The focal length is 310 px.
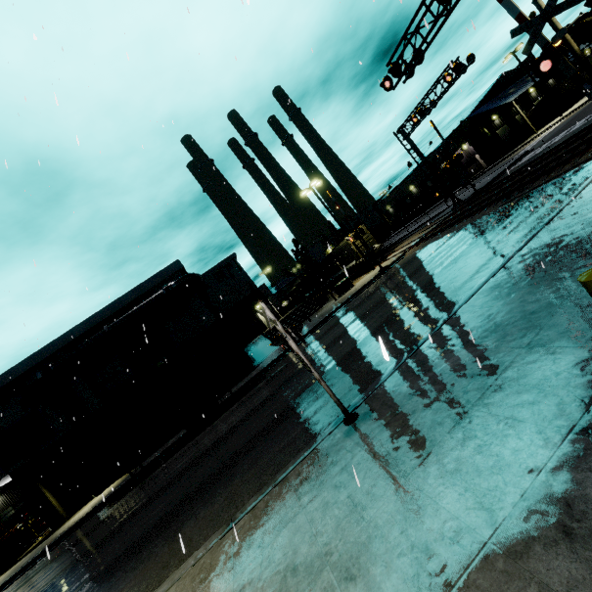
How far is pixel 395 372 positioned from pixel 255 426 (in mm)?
6651

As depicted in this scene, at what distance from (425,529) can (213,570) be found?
3613 mm

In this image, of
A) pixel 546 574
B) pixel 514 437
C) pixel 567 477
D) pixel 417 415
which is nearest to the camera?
pixel 546 574

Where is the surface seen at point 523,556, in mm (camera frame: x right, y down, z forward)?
(1669, 1919, 2291)

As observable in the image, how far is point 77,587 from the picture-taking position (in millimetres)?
9086

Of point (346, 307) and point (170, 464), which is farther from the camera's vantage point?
point (346, 307)

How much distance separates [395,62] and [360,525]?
17756 millimetres

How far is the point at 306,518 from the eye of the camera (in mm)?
4352

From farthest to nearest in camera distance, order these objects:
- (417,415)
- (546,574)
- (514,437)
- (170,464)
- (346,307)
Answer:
(346,307), (170,464), (417,415), (514,437), (546,574)

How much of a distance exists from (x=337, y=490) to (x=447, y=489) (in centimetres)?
174

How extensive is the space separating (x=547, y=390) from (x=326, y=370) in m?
8.26

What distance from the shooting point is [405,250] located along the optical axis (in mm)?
25672

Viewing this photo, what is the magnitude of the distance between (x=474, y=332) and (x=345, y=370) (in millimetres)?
4725

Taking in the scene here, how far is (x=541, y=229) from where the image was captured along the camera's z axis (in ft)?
26.5

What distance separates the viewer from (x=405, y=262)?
2159 centimetres

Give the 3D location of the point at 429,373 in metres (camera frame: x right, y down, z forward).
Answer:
(2.37, 1.39, 5.57)

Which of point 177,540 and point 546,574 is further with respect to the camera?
point 177,540

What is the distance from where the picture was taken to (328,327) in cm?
1983

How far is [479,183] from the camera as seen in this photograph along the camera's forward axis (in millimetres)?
33588

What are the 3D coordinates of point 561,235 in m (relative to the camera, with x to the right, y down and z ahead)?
(5.87, -1.33, 6.94)

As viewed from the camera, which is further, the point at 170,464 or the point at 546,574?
the point at 170,464

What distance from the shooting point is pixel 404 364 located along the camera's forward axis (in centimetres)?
658

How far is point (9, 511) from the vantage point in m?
28.3
